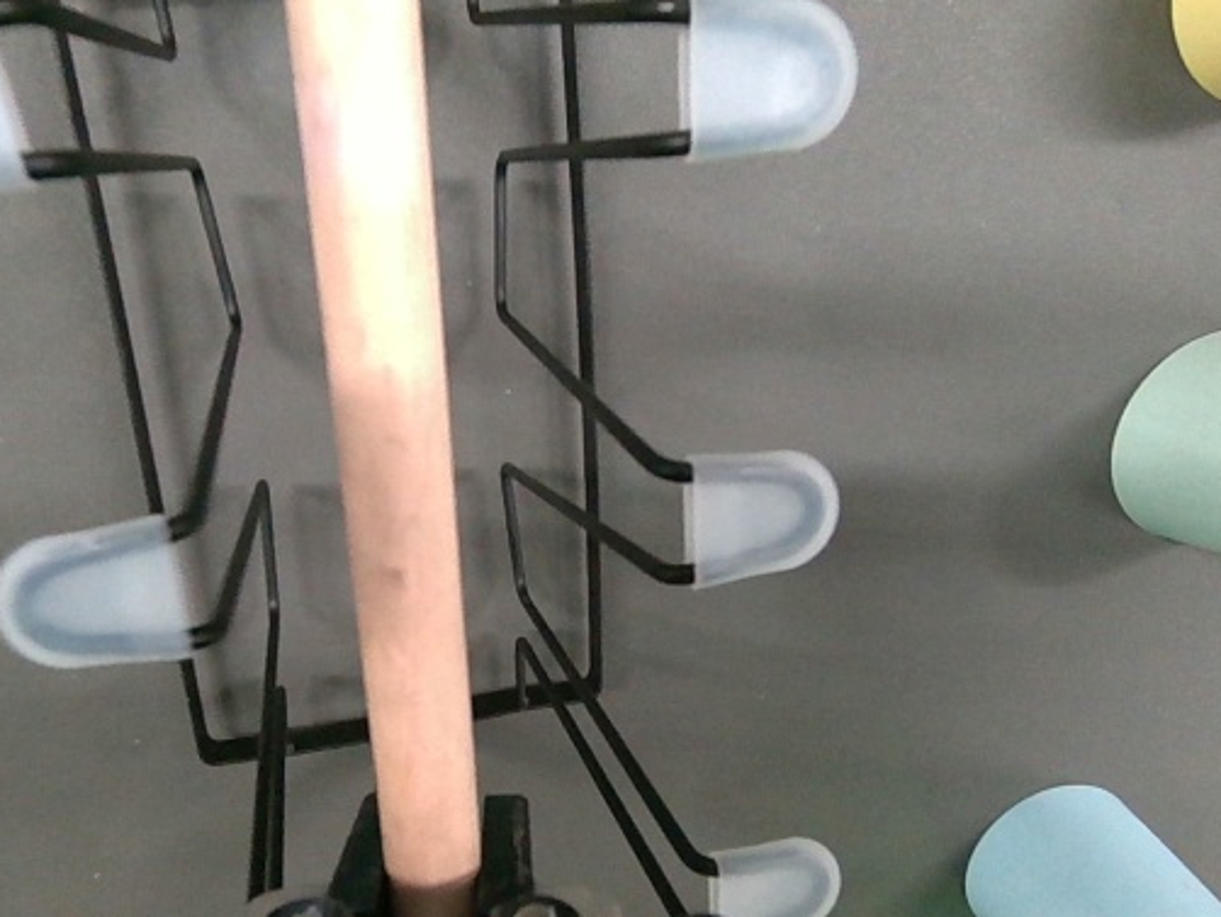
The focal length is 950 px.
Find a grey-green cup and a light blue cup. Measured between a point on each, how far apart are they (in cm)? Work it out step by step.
Grey-green cup: pixel (1193, 463), depth ≈ 30.8 cm
Light blue cup: pixel (1095, 903), depth ≈ 33.3 cm
Difference across the image ≈ 15.6 cm
Depth difference = 33.3 - 30.8 = 2.5 cm
Total distance = √(difference across the image² + depth difference²) = √(15.6² + 2.5²) = 15.8 cm
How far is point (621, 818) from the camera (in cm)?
33.7
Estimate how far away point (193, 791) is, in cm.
33.0
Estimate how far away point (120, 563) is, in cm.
12.9
